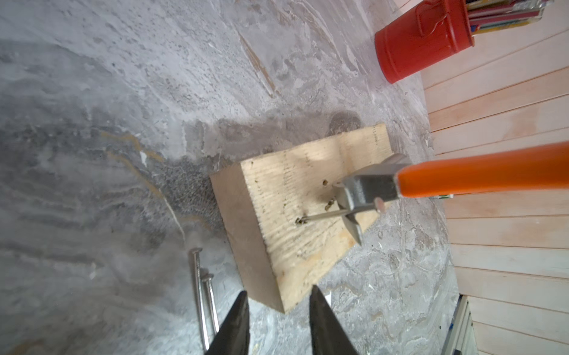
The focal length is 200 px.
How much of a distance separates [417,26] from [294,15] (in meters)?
0.218

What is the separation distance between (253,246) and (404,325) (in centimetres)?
30.3

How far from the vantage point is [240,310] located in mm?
77

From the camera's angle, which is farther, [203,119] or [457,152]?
[457,152]

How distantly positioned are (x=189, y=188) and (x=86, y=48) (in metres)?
0.077

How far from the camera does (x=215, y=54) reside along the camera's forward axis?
0.142 meters

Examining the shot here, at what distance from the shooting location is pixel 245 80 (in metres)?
0.157

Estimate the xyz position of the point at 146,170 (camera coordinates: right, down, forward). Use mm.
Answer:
(-72, -3, 104)

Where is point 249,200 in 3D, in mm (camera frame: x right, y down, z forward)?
(-17, 11, 100)

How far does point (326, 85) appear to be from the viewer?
23.5 centimetres

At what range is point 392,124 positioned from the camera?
36.1 centimetres

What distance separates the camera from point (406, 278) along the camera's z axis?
12.28 inches

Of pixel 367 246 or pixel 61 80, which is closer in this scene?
pixel 61 80

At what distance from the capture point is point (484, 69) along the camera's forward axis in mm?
538

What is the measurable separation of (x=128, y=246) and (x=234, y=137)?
3.32 inches

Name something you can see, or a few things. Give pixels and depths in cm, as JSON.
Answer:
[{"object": "nail", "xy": [327, 213], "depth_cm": 12.5}, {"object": "pale wood block", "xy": [296, 235], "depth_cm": 11.6}]

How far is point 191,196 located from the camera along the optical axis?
0.385 feet
